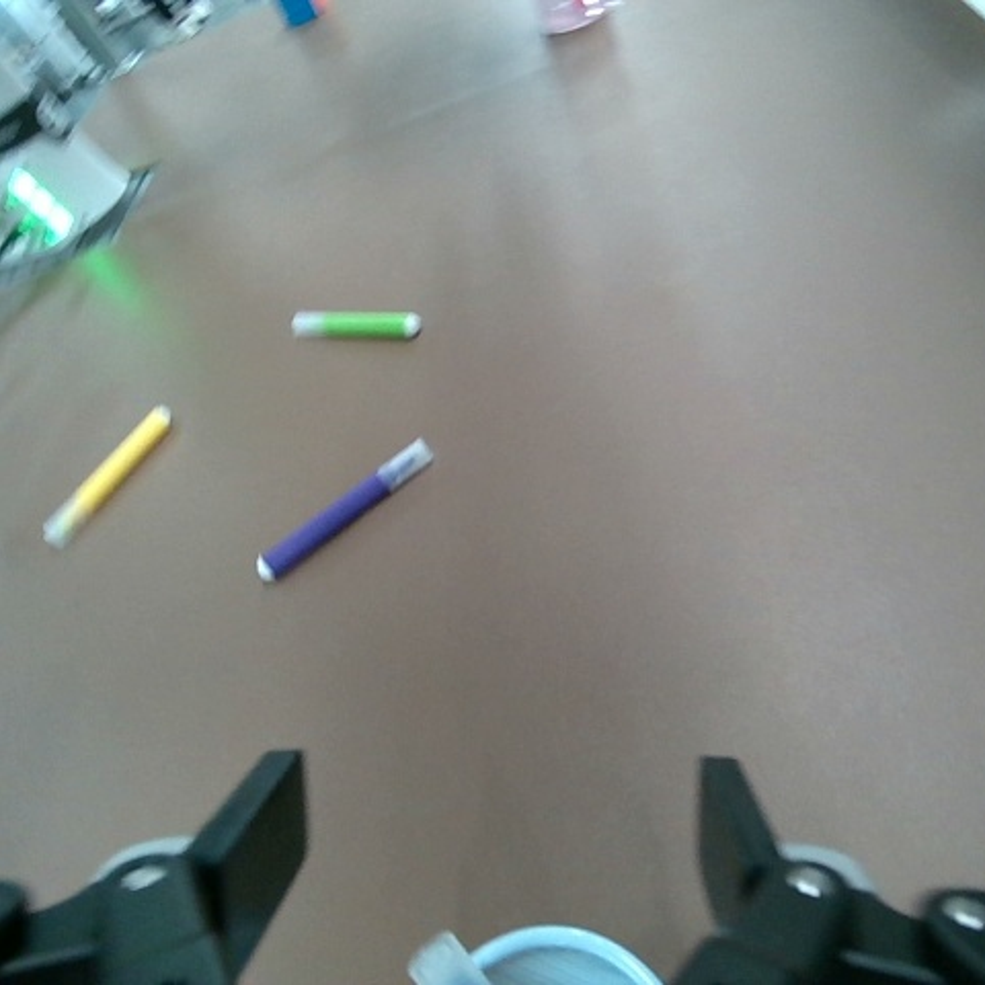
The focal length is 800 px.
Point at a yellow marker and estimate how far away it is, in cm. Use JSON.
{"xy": [89, 497], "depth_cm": 62.3}
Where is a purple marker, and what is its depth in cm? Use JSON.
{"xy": [395, 473], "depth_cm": 51.9}
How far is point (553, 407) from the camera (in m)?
0.519
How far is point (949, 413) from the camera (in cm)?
41.2
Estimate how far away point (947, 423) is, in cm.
40.9
